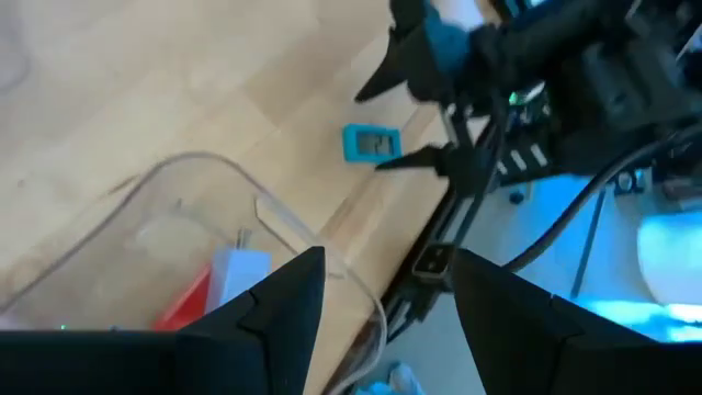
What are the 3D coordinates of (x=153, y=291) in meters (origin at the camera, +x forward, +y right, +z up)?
(0.251, -0.143, -0.064)

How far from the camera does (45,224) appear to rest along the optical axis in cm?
22.4

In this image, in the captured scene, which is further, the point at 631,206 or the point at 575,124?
the point at 631,206

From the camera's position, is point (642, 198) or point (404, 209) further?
point (642, 198)

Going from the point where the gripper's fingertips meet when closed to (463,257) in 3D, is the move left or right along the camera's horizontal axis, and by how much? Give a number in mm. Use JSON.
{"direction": "right", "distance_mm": 20}

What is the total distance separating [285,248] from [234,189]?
67 millimetres

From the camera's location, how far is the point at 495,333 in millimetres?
79

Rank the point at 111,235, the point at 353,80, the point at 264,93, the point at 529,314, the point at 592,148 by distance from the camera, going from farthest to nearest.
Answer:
the point at 353,80 > the point at 264,93 > the point at 111,235 > the point at 592,148 > the point at 529,314

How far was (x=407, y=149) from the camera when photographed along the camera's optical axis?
1.348 feet

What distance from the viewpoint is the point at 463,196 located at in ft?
0.91

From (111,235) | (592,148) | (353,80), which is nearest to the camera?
(592,148)

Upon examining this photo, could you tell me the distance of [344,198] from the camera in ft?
1.16

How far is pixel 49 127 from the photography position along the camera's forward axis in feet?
0.76

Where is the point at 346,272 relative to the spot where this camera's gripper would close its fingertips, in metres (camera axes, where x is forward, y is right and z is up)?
(0.233, -0.018, -0.050)

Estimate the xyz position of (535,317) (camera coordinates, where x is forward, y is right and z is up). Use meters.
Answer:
(0.065, 0.033, -0.021)

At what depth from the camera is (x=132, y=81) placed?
0.862 ft

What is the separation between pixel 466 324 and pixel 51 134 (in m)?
0.28

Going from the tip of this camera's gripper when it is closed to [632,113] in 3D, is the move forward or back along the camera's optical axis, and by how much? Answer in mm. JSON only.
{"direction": "forward", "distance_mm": 91}

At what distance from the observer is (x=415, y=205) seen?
406 mm

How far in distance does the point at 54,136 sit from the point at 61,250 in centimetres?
7.6

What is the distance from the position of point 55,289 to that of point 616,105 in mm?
360

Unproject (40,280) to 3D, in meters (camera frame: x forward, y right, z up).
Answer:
(0.219, -0.196, -0.049)

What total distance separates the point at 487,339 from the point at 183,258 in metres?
0.24

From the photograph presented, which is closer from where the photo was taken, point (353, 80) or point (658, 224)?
point (353, 80)

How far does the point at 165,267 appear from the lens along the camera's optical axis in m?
0.26

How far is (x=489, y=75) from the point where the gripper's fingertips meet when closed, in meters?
0.20

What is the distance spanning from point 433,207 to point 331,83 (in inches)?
7.24
